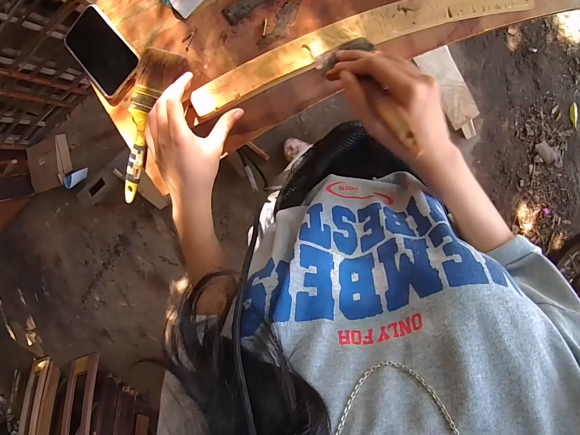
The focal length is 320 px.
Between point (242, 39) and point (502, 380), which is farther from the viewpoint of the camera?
point (242, 39)

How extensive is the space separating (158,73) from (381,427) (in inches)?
16.83

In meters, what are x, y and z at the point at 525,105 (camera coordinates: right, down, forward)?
(1.001, -0.519, 1.043)

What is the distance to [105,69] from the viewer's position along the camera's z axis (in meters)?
0.359

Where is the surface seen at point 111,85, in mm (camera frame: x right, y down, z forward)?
(-247, -190, 370)

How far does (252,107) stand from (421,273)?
284 millimetres

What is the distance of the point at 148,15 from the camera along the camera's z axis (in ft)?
1.109

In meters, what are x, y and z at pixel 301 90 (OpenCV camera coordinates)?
(0.014, -0.156, 0.370)

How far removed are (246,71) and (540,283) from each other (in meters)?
0.380

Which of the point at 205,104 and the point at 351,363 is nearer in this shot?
the point at 351,363

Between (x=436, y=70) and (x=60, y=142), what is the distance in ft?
5.651

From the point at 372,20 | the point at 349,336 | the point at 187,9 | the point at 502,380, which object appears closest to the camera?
the point at 502,380

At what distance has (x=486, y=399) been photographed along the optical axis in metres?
0.141

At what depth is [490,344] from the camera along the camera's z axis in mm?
160

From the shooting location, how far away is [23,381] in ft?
6.818

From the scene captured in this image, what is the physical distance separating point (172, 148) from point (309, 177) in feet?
0.545

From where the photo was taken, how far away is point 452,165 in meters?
0.268

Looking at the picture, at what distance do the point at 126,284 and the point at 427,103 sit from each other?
5.606 feet

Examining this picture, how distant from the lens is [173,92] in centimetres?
30.5

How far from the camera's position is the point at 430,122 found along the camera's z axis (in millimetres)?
248

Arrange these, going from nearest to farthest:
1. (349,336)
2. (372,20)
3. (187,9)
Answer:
1. (349,336)
2. (372,20)
3. (187,9)

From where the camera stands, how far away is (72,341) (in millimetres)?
1887

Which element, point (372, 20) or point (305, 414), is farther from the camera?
point (372, 20)
